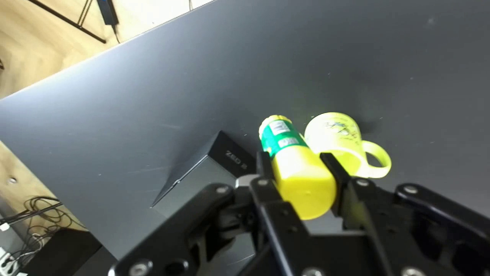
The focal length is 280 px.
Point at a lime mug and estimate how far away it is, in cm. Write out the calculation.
Location: (333, 132)
Opposite edges: (310, 121), (390, 169)
Size in pixels = √((390 − 310)² + (169 − 121)²) = 93 px
Real size ≈ 13.3 cm
Depth = focal length × real size / size in pixels = 280 × 13.3 / 93 = 40.0 cm
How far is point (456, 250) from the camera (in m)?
0.101
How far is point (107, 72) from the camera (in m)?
0.489
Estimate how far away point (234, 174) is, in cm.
45.5
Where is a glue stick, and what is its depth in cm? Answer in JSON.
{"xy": [300, 172], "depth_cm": 14.1}
